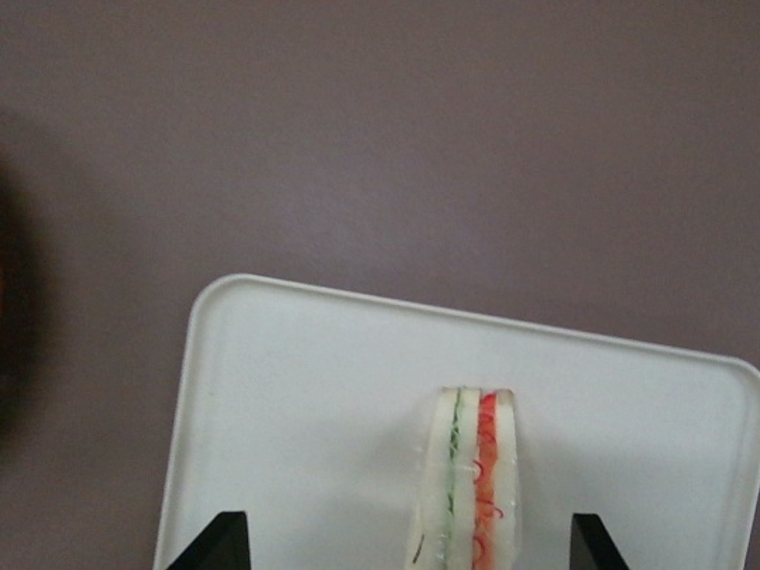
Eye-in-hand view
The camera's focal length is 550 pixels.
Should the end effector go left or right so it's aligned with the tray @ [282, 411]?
It's left for the tray @ [282, 411].
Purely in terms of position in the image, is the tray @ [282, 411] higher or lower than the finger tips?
The tray @ [282, 411] is higher in the image.
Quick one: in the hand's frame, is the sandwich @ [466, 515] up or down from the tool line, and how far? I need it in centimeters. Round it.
Move 5 centimeters down.
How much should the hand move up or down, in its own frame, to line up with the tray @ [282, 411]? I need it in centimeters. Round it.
Go 2 centimeters down.
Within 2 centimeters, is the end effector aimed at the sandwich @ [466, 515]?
No
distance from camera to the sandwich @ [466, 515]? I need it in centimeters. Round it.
Looks like 28 centimeters.
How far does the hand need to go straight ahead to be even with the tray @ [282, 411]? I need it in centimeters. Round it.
About 19 centimeters.
